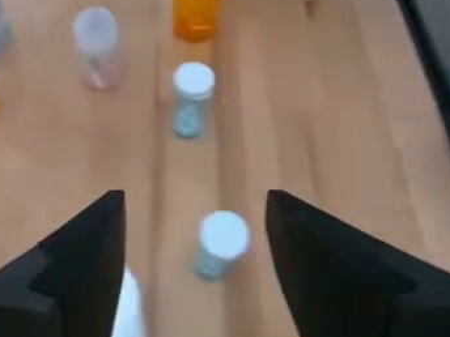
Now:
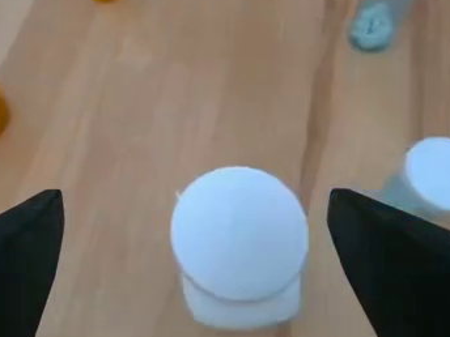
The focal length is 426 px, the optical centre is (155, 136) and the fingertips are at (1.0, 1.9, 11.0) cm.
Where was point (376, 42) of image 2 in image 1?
[191, 132]
